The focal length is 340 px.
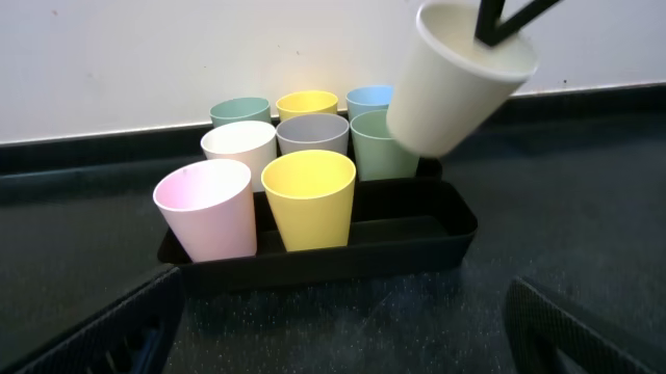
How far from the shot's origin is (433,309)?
0.849 feet

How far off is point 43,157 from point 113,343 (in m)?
0.576

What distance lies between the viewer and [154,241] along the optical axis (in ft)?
1.148

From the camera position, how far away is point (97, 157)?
503 millimetres

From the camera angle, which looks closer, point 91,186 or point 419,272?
point 419,272

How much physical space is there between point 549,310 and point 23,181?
63.9 cm

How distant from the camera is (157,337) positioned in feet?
0.284

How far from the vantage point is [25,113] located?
473 mm

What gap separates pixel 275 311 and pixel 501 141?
37.9cm

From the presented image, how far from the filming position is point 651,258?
0.929 feet

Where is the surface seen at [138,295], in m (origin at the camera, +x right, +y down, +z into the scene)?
(-0.043, 0.025, 0.078)

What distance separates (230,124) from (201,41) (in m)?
0.153

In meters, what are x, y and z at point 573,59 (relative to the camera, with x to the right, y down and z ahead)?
(0.345, -0.178, 0.464)

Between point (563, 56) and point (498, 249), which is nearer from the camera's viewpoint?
point (498, 249)

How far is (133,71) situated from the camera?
451 millimetres

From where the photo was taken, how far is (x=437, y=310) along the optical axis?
258mm

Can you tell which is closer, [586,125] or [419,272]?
[419,272]

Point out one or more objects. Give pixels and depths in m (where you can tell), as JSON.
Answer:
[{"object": "white cup", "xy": [238, 145]}, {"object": "cream cup", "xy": [458, 83]}, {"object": "pink cup", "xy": [205, 208], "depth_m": 0.237}, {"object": "black tray", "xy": [416, 244], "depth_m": 0.261}, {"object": "grey cup", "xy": [312, 135]}]
